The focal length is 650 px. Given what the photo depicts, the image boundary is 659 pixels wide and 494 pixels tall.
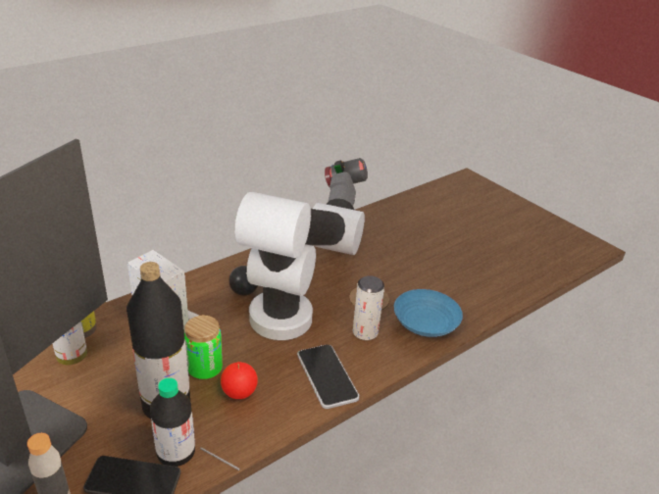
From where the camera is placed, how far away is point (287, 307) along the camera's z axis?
1317 millimetres

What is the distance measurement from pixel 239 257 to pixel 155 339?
21.62 inches

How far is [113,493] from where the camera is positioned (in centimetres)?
100.9

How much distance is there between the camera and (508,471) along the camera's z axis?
217.4 centimetres

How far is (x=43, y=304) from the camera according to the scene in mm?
1034

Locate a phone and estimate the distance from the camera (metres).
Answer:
[328,376], 1.245 metres

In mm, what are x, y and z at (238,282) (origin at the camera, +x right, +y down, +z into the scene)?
(-197, 78, 1400)

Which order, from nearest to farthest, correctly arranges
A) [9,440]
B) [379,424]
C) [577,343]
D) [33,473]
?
[33,473], [9,440], [379,424], [577,343]

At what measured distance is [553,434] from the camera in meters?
2.316

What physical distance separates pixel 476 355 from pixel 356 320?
4.682 feet

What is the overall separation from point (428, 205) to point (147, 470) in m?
1.068

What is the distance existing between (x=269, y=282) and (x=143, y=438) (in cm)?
36.8

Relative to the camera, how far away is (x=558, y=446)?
89.55 inches

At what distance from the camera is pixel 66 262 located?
1.052 metres

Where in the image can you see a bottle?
(46, 466)

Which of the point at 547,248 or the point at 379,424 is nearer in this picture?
the point at 547,248

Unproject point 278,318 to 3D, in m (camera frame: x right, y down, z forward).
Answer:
(-0.106, 0.146, 1.329)

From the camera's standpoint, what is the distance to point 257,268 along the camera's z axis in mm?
1259
